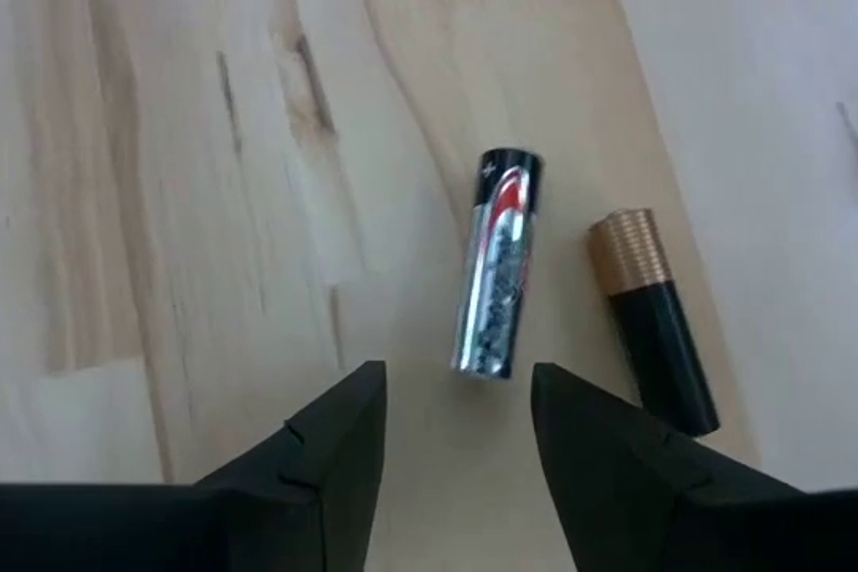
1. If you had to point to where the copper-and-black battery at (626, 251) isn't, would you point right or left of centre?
left
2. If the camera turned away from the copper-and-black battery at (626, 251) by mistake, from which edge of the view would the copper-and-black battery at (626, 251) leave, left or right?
right
